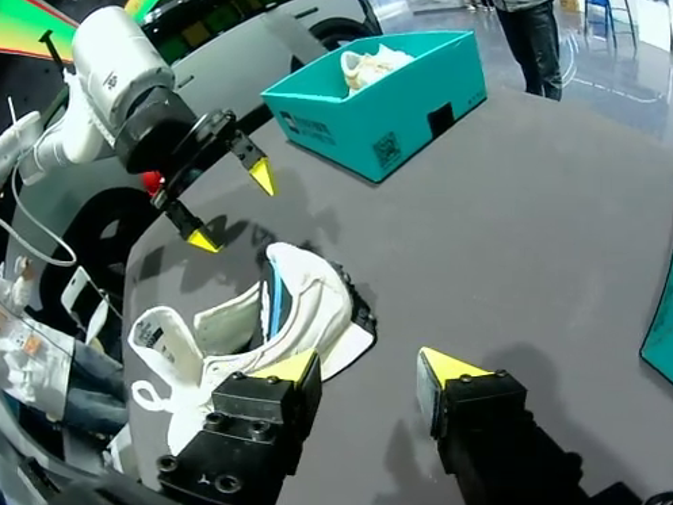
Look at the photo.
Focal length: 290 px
[request] Pixel (168, 46) is how far from pixel (379, 290)? In cm, please. Roughly is fine.
[reply] 288
[request] How far off is pixel (168, 46) from whoever took this picture? In cm, please. Roughly is fine.
[reply] 176
[request] How far back from the lens is the sneaker at pixel (234, 321)? In cm, please. Roughly is fine.
[reply] 27
[request] Depth of pixel (458, 18) minus depth of pixel (312, 157)? In cm, please. Roughly is fine.
[reply] 284
[request] Give me the difference in range between pixel (420, 321) and pixel (543, 340), the first being farther. In cm, please. Roughly is fine.
[reply] 7
